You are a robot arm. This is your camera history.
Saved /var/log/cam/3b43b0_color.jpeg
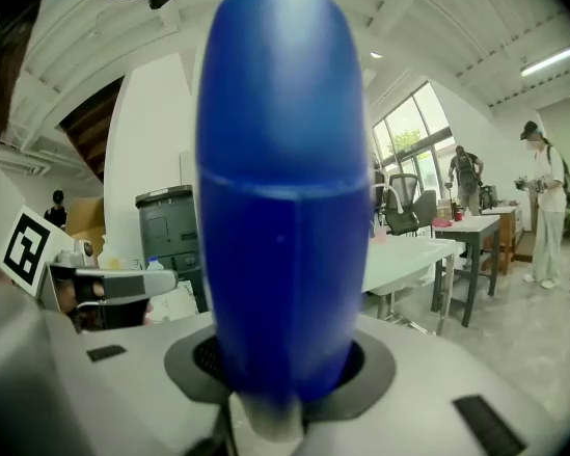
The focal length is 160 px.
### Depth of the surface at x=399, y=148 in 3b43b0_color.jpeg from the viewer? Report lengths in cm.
462.1 cm

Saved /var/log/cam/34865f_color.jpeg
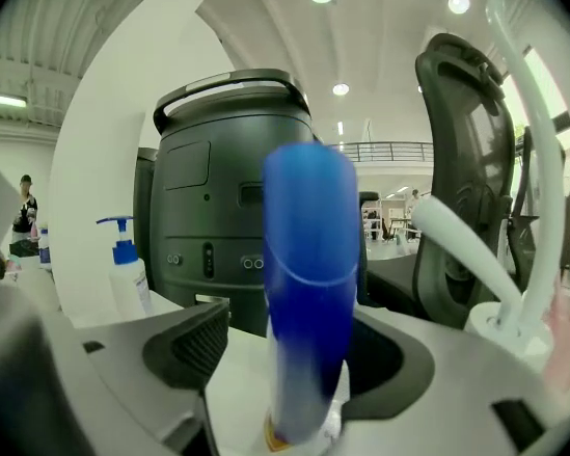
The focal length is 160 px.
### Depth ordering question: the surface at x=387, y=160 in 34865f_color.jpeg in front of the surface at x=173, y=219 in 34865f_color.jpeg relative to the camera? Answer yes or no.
no

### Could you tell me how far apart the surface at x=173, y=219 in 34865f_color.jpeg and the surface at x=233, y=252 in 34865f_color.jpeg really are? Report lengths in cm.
19.9 cm

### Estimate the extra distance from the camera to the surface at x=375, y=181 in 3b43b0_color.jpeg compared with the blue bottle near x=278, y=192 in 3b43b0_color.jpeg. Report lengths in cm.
112.6 cm

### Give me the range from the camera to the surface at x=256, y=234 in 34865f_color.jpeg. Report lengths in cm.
36.1 cm

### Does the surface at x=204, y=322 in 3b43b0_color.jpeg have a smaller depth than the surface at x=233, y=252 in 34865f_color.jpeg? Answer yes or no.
yes

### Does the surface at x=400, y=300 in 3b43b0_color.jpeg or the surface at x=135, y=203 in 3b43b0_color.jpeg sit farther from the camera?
the surface at x=400, y=300 in 3b43b0_color.jpeg

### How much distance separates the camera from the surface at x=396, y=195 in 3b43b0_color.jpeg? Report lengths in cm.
79.3 cm

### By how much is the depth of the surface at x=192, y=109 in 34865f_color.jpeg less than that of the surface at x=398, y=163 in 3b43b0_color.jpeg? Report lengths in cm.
450.5 cm

